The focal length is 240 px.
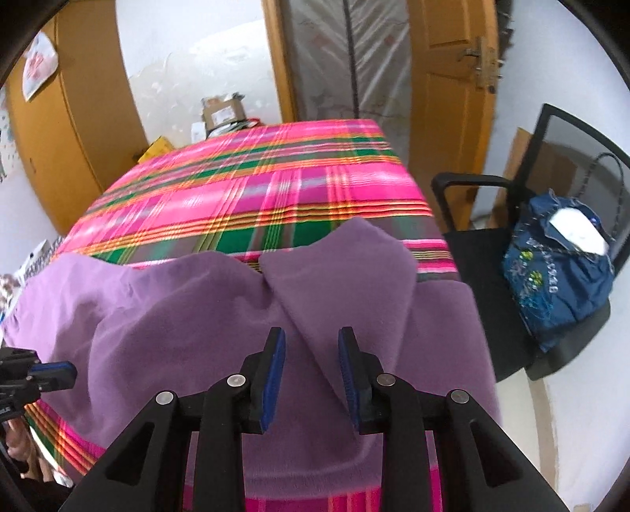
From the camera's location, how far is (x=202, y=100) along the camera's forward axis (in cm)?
102.9

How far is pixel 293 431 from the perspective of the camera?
0.109 metres

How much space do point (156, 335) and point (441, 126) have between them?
3.930 ft

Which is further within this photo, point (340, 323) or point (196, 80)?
point (196, 80)

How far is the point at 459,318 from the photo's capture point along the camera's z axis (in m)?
0.146

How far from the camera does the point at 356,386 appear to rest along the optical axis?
0.247 ft

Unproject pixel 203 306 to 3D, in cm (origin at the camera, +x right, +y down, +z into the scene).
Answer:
(-7.2, 2.3, 14.5)

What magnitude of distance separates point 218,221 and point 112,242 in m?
0.208

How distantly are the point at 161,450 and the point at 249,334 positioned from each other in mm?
100

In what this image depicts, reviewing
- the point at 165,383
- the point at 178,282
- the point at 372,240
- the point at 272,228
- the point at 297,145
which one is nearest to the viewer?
the point at 165,383

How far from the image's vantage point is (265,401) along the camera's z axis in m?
0.071

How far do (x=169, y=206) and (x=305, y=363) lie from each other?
32.2cm

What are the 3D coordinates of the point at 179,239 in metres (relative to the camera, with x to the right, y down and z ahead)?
(-0.159, -0.037, 0.255)

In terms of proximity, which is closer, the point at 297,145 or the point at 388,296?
the point at 388,296

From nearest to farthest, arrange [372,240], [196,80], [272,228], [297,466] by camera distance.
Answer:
[297,466] < [372,240] < [272,228] < [196,80]

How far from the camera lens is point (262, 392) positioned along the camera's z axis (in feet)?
0.236

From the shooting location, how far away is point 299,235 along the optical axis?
0.750 feet

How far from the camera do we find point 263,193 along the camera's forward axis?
0.963 ft

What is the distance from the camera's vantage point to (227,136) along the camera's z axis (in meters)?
0.538

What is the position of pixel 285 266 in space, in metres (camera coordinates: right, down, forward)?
(-0.021, -0.003, 0.182)

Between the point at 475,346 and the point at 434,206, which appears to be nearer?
the point at 475,346

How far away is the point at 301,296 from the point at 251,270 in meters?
0.043

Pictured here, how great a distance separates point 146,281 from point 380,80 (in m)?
1.716
